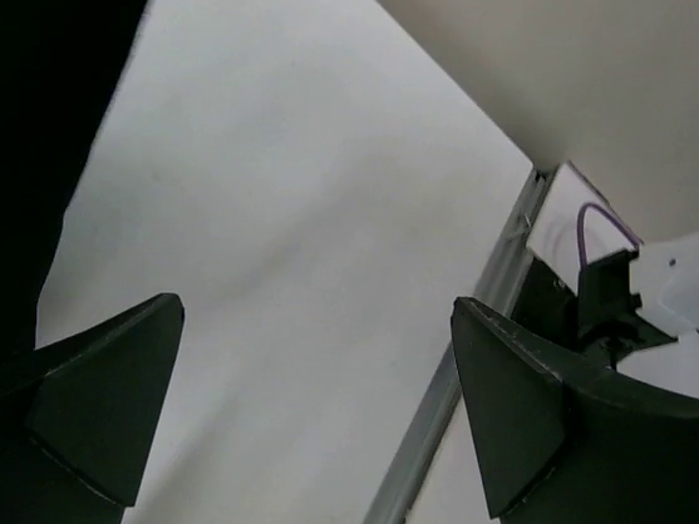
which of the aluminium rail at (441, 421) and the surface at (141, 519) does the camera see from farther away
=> That would be the aluminium rail at (441, 421).
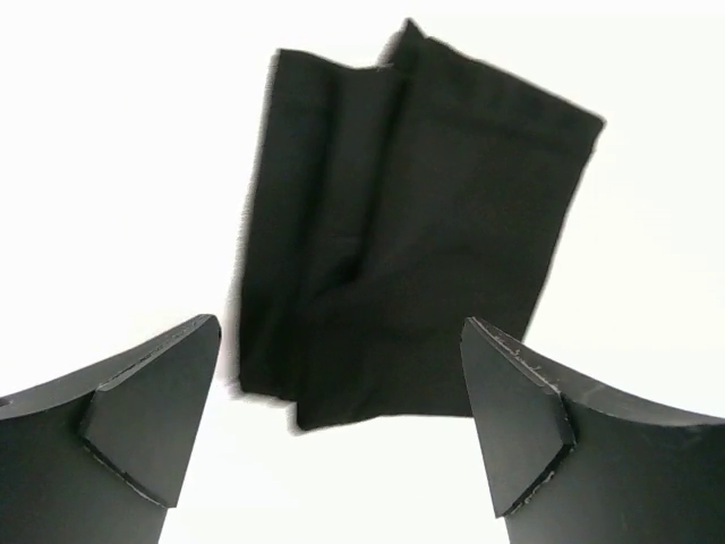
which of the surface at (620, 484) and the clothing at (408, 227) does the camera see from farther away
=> That would be the clothing at (408, 227).
